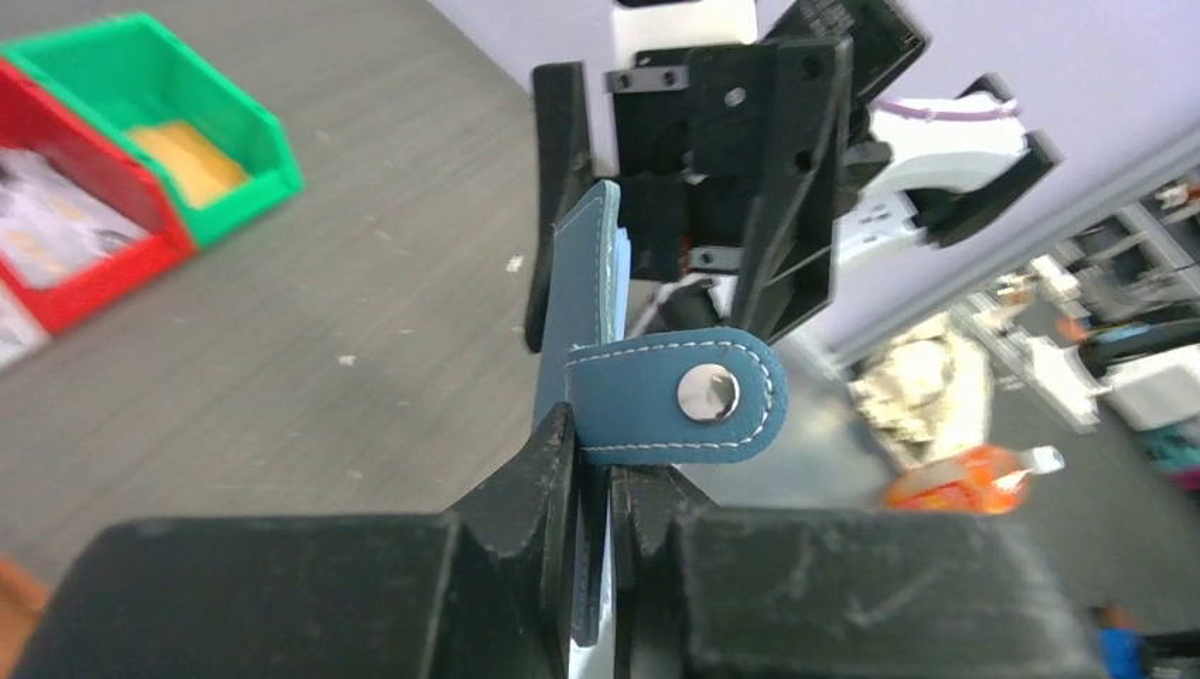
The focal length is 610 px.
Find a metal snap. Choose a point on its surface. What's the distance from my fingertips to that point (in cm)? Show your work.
Where the fingertips would meet: pixel (589, 416), depth ≈ 14.9 cm
Metal snap: pixel (711, 389), depth ≈ 9.8 cm
Ahead = object depth - fingertip depth = 9.8 - 14.9 = -5.1 cm
Right of the fingertips ≈ 2.0 cm
Down from the fingertips ≈ -1.0 cm
Total distance = sqrt(ahead^2 + right^2 + down^2) = sqrt((-5.1)^2 + 2.0^2 + (-1.0)^2) = 5.6 cm
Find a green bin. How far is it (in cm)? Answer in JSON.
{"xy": [113, 64], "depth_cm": 51.3}
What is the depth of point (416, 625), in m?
0.031
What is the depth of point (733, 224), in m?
0.274
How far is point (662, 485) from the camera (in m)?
0.091
